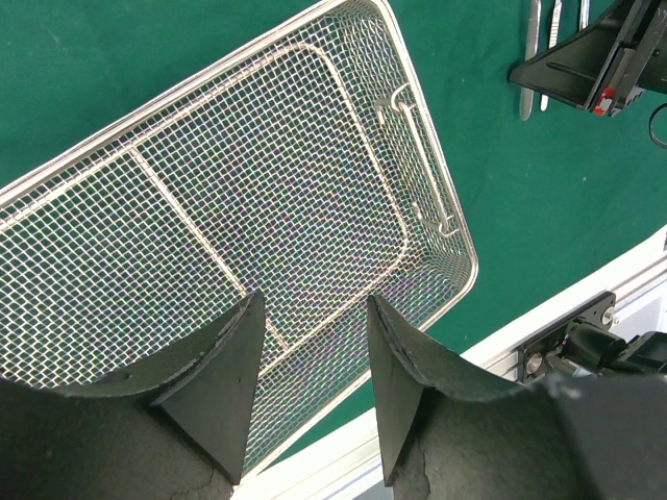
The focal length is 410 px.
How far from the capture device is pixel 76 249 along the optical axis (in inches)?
10.31

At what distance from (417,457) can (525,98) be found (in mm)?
425

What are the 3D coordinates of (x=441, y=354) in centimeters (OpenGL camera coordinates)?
(2.4, -2.2, -9.0)

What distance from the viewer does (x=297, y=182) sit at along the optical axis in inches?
12.59

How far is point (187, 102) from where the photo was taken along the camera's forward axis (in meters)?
0.266

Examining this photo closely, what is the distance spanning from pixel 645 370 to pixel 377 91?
1.468 ft

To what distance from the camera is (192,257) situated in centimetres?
30.1

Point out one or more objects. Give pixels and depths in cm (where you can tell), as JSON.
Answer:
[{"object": "metal rail", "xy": [625, 281], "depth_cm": 62.4}, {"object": "wire handle", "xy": [422, 157]}]

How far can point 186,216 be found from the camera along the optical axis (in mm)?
289

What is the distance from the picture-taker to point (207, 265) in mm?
307

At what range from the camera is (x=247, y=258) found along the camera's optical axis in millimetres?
321

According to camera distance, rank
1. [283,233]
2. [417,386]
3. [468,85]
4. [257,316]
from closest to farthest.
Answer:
[417,386] → [257,316] → [283,233] → [468,85]

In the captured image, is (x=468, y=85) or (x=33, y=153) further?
(x=468, y=85)

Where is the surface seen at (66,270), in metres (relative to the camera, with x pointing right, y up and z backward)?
(-0.173, -0.010, -0.264)

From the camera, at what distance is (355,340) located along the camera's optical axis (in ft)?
1.184

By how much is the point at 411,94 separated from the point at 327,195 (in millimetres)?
104

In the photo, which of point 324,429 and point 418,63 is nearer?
point 418,63

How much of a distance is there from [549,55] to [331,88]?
0.652ft
